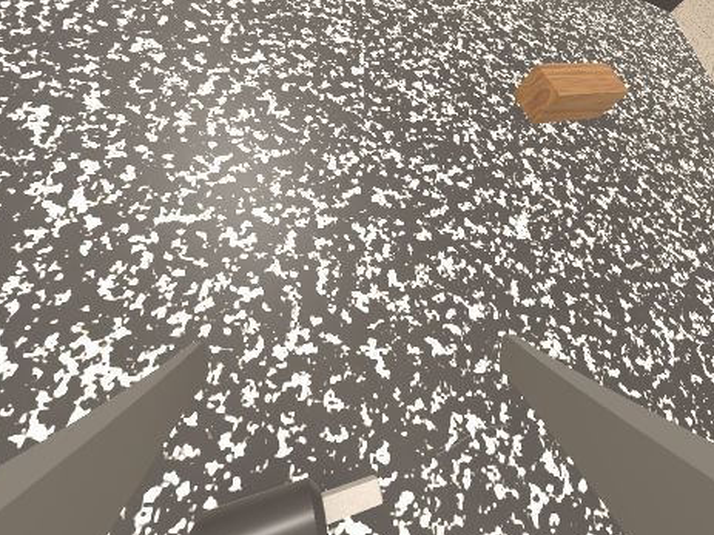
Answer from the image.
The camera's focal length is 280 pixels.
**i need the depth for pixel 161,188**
4.5 inches

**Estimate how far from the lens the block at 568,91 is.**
7.0 inches

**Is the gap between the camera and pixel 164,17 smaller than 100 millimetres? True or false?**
False

